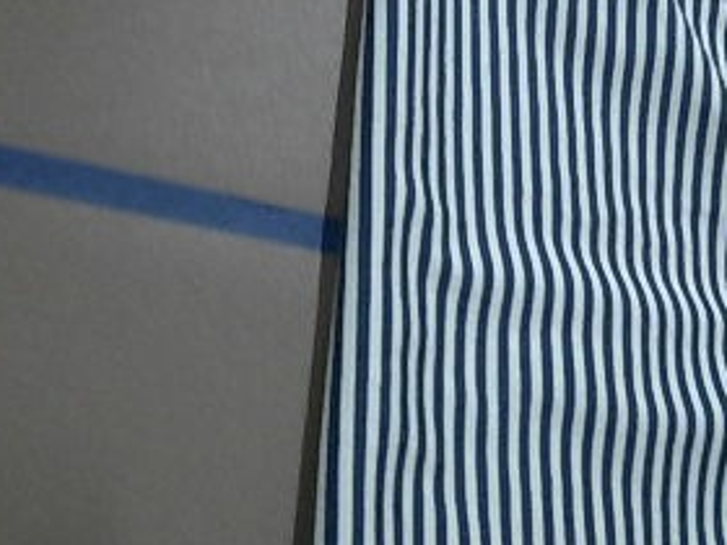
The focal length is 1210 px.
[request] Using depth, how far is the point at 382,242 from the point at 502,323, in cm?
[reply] 3.6 centimetres
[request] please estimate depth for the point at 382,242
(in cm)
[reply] 29.8 centimetres
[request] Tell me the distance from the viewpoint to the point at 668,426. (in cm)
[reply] 31.2 centimetres
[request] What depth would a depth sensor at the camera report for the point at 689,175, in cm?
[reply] 34.8 centimetres
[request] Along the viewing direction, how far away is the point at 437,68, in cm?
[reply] 32.3 centimetres
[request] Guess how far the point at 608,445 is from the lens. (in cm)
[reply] 30.2 centimetres
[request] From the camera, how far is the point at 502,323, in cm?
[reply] 30.0 centimetres
